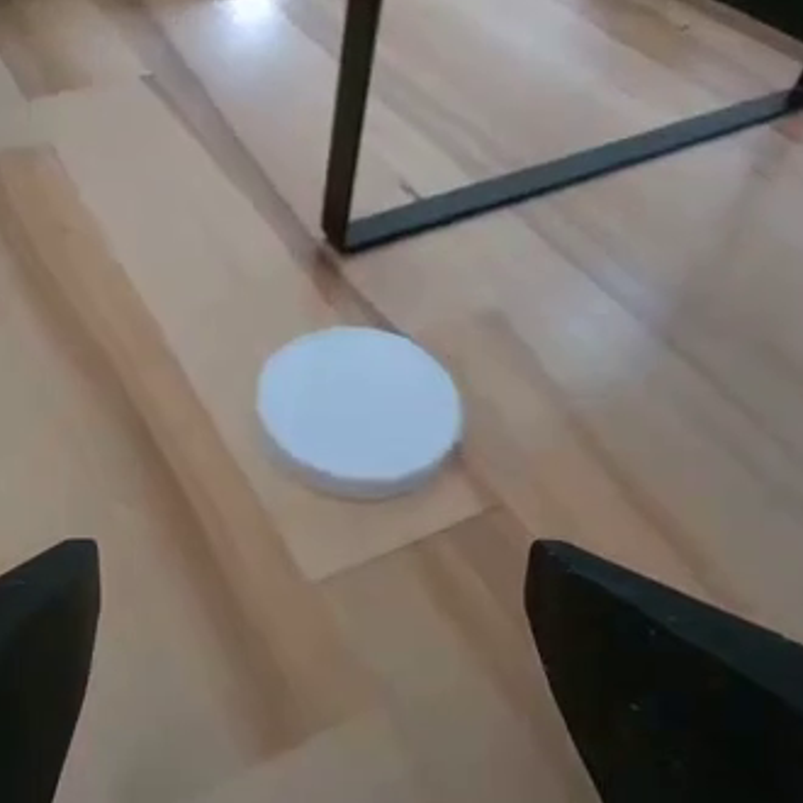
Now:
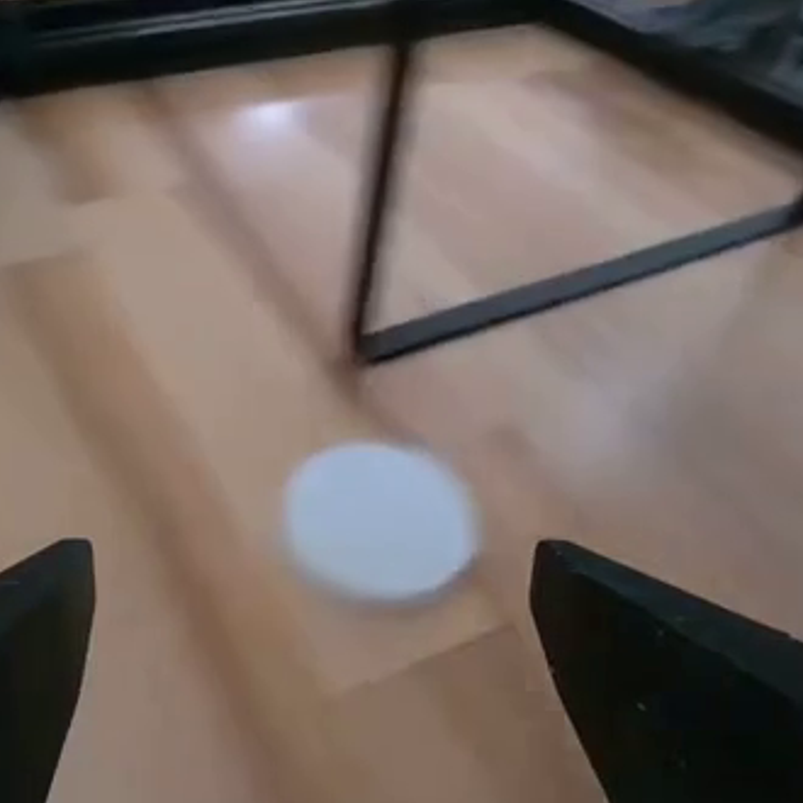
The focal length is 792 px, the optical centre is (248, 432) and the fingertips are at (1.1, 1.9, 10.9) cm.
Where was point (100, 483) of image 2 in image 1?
[66, 375]
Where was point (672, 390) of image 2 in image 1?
[667, 276]
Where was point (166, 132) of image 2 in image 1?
[139, 19]
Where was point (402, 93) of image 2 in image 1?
out of view
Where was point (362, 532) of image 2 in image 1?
[342, 419]
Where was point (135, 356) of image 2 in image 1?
[104, 248]
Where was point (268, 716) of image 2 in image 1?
[246, 603]
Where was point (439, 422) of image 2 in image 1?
[423, 309]
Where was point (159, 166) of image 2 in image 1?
[132, 54]
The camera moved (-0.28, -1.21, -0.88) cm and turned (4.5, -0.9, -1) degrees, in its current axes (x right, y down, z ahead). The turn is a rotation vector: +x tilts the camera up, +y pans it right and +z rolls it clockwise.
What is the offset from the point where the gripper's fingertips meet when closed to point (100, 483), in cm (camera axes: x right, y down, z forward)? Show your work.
Match in image 1: (66, 375)
Lens distortion: small
With the camera's turn undone = (66, 375) rotated by (-4.5, 0.9, 1) degrees = (80, 434)
Disparity in y = 434 - 483 = -49 px
Pixels from centre = 434 - 432 = 2 px
Depth = (focal length * move down - pixels from centre * move ahead) / disparity = (792 * (-1.21) - 2 * (-0.88)) / (-49) = (-958.32 - (-1.76)) / (-49) = -956.56 / (-49) = 19.5 cm
Right of the camera = (x - centre x) * depth / focal length = (100 - 248) * 19.5 / 792 = -3.6 cm
Down from the camera = (y - centre y) * depth / focal length = (483 - 432) * 19.5 / 792 = 1.3 cm
Offset = (right, down, depth) - fingertips = (-3.6, 1.3, 19.5) - (1.1, 1.9, 10.9) = (-4.7, -0.6, 8.6) cm
If I closed now, would that point be between the fingertips? no
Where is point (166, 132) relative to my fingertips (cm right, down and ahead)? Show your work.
Match in image 1: (139, 19)
Lens distortion: small
With the camera's turn undone = (139, 19) rotated by (-4.5, 0.9, 1) degrees = (162, 94)
Disparity in y = 94 - 132 = -38 px
Pixels from centre = 94 - 432 = -338 px
Depth = (focal length * move down - pixels from centre * move ahead) / disparity = (792 * (-1.21) - (-338) * (-0.88)) / (-38) = (-958.32 - 297.44) / (-38) = -1255.76 / (-38) = 33.0 cm
Right of the camera = (x - centre x) * depth / focal length = (166 - 248) * 33.0 / 792 = -3.4 cm
Down from the camera = (y - centre y) * depth / focal length = (132 - 432) * 33.0 / 792 = -12.5 cm
Offset = (right, down, depth) - fingertips = (-3.4, -12.5, 33.0) - (1.1, 1.9, 10.9) = (-4.5, -14.4, 22.1) cm
If I closed now, would that point be between the fingertips? no
